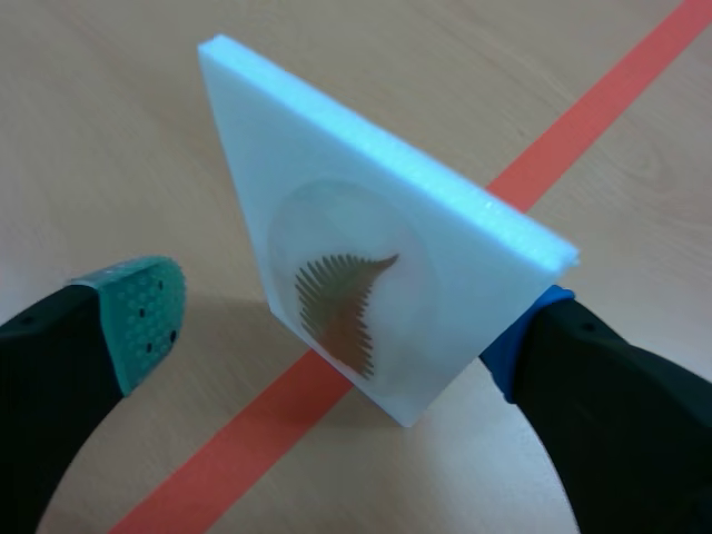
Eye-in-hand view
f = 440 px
what is distance of the brown fern-like leaf at (x=338, y=300) to the camera

113 millimetres.

Depth to the spot at pixel (x=472, y=168), please.

204 millimetres.

camera to the spot at pixel (x=243, y=62) longer than camera to the spot at pixel (x=138, y=495)?

No.

How far into the scene is the spot at pixel (x=72, y=386), counting from the camera?

92 millimetres.

Is the spot at pixel (x=404, y=447) nearer to the camera than the spot at pixel (x=402, y=189), or the other way round?

The spot at pixel (x=402, y=189).

